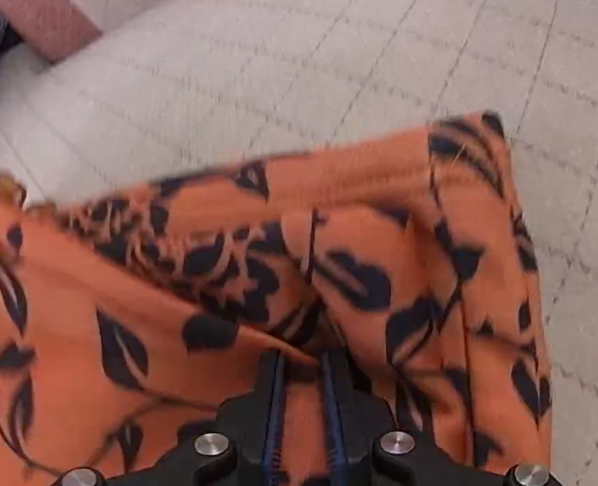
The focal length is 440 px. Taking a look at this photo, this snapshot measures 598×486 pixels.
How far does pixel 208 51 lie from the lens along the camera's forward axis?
0.757ft

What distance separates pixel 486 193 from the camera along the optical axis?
4.13 inches

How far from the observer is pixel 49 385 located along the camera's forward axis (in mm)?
125

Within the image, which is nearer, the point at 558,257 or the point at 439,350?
the point at 439,350

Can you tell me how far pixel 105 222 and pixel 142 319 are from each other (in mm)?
57

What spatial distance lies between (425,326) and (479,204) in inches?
1.35

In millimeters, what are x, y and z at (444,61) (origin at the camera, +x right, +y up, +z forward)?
(63, 78, 167)

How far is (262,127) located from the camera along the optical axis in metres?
0.186

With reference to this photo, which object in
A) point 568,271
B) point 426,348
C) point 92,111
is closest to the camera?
point 426,348

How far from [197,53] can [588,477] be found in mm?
273

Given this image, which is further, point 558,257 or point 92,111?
point 92,111

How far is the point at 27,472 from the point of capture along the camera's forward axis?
0.370 ft

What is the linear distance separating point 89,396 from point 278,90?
15.1 centimetres

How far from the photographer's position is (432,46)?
172 mm

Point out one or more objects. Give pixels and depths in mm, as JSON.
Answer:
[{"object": "orange cloth", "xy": [221, 313], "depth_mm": 118}]

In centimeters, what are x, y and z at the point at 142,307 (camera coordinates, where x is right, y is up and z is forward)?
(-4.7, -1.9, 12.2)

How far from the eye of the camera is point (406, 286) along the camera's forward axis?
0.327ft

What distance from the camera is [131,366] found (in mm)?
121
